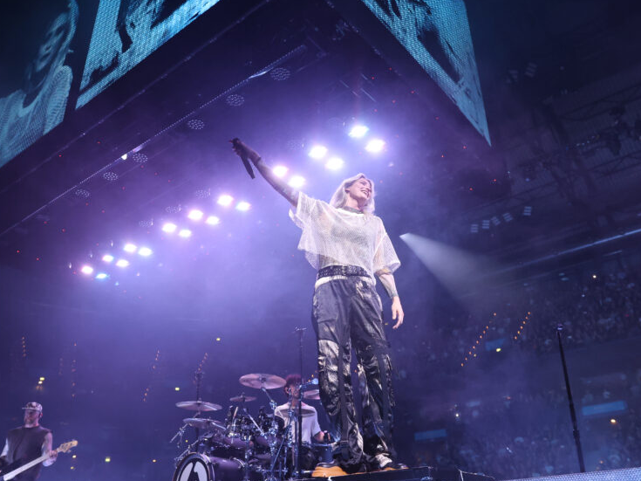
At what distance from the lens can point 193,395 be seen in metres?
12.1

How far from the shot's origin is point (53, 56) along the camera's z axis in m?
6.57

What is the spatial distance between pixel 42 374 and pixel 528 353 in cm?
1153

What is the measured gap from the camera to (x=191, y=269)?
1101 cm

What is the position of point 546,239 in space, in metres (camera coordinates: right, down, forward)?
(6.30, -0.01, 14.56)

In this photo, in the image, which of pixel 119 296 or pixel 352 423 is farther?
pixel 119 296

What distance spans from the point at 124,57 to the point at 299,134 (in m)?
1.96

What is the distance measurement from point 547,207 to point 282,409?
9.16 meters

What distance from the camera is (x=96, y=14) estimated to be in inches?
236

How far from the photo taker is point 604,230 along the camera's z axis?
543 inches

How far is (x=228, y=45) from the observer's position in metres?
4.52

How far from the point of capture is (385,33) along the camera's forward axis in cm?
447

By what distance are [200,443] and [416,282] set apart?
928 cm

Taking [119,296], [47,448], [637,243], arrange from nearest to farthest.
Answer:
[47,448] < [119,296] < [637,243]

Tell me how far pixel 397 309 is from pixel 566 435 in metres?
11.0

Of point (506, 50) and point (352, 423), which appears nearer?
point (352, 423)

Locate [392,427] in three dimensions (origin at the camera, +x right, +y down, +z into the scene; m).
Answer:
(0.40, 1.04, 2.86)

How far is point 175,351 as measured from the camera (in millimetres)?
12015

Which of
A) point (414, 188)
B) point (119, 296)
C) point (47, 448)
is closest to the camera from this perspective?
point (47, 448)

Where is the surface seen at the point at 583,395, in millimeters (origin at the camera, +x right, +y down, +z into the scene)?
(6984, 4122, 13688)

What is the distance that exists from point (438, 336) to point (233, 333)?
6.41 metres

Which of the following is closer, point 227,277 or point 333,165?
point 333,165

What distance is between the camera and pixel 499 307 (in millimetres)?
15694
